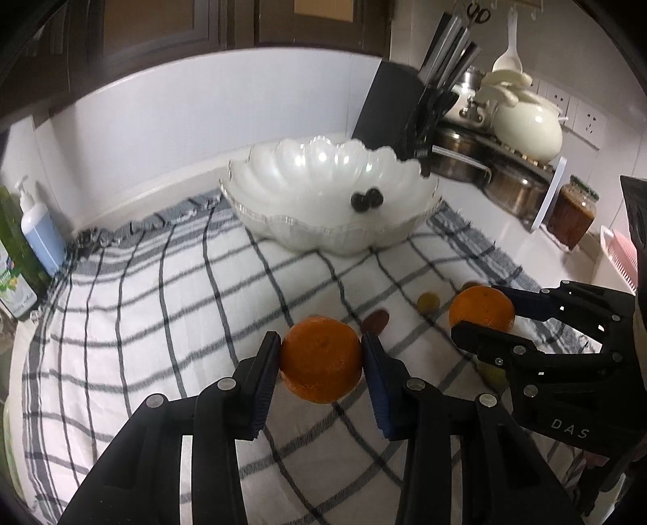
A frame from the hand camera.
Give me the range from the camera to the checked cloth located at [161, 323]. [centimetres]
=> 21.0 cm
i need the depth for pixel [376, 198]
[centimetres]
=> 33.1 cm
What is the distance between the camera and the white scalloped bowl located at [283, 190]? [centimetres]
=> 37.2 cm
Pixel [481, 261] — depth? [centimetres]
=> 28.6 cm
